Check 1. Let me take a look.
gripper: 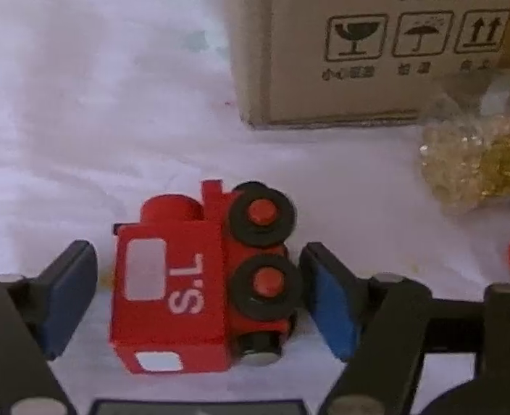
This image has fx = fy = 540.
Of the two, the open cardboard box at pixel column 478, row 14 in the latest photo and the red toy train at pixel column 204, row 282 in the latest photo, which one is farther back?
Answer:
open cardboard box
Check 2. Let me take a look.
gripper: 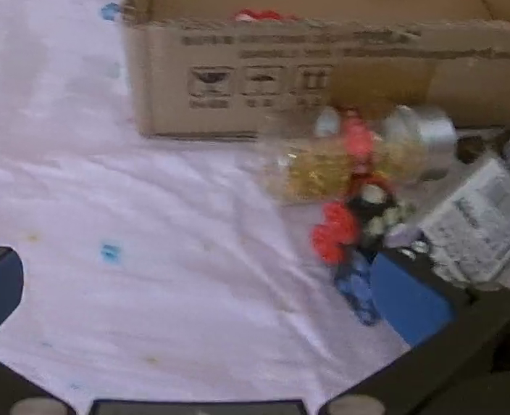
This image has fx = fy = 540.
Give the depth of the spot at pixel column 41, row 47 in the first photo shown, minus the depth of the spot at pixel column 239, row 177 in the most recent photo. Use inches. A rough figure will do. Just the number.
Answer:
-2
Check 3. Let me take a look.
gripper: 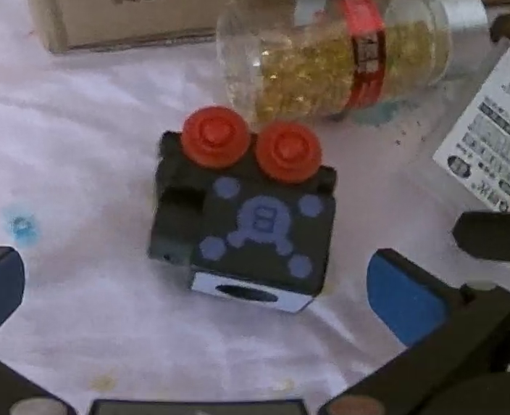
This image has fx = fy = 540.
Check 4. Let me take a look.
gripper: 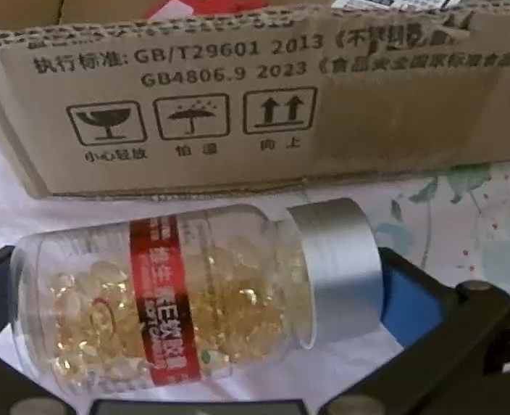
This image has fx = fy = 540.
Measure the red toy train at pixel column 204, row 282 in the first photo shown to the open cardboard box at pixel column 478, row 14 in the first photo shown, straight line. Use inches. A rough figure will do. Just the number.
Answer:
5
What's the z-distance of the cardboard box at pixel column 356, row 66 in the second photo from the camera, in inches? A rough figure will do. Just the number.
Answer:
10
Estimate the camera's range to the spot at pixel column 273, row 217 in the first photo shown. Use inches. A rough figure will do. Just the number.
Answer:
5
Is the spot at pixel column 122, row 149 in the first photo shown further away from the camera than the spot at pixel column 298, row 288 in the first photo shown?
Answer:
Yes.
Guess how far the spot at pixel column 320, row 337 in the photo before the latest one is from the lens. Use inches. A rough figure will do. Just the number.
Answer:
6
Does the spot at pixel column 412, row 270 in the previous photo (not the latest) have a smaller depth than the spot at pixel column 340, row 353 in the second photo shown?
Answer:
Yes.
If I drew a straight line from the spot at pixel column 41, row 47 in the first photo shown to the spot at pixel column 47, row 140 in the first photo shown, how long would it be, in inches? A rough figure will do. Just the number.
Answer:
2
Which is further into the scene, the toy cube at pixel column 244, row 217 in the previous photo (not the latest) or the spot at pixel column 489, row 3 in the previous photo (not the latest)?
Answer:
spot at pixel column 489, row 3 in the previous photo (not the latest)
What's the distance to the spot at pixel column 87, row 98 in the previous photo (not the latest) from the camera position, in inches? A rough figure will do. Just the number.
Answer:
7
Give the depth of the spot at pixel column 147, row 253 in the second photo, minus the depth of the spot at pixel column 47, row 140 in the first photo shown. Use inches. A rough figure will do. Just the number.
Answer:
2
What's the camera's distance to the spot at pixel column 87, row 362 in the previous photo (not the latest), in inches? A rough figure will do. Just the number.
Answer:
6
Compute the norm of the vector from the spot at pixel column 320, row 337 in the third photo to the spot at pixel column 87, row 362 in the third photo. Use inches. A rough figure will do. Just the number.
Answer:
3
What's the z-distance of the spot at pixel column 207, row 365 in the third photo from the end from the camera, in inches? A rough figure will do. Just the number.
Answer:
9
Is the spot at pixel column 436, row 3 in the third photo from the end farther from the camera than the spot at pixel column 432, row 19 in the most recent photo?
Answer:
Yes.
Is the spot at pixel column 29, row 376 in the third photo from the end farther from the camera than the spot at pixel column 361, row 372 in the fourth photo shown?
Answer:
Yes.
